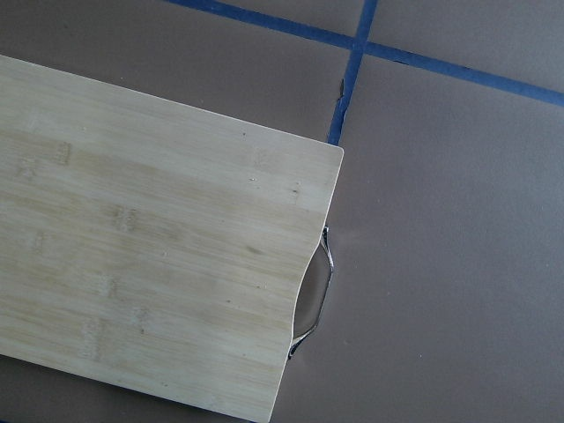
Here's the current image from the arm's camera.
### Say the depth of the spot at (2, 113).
roughly 330 mm

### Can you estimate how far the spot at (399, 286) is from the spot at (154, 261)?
roughly 208 mm

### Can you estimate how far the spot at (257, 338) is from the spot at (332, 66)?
roughly 236 mm

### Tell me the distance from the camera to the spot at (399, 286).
roughly 349 mm

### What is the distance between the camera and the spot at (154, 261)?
roughly 338 mm

